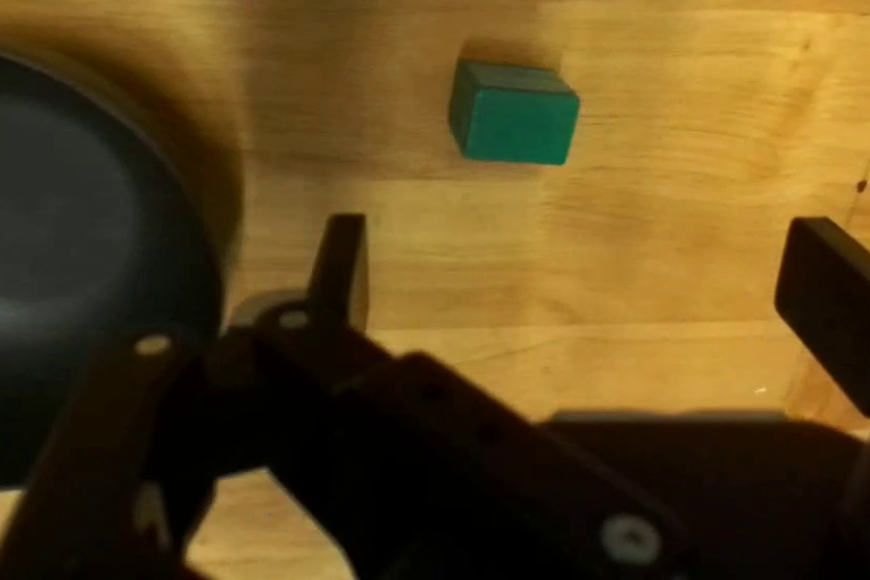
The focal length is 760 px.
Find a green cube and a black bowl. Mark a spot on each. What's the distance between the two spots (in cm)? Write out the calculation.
Green cube: pixel (518, 123), depth ≈ 28.2 cm
Black bowl: pixel (12, 195), depth ≈ 29.7 cm
Gap in the image plane ≈ 19.7 cm
Depth gap = 29.7 - 28.2 = 1.5 cm
Straight-line distance = √(gap in the image plane² + depth gap²) = √(19.7² + 1.5²) = 19.8 cm
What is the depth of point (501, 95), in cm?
27.7
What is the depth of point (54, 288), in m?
0.316
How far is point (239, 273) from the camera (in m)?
0.333
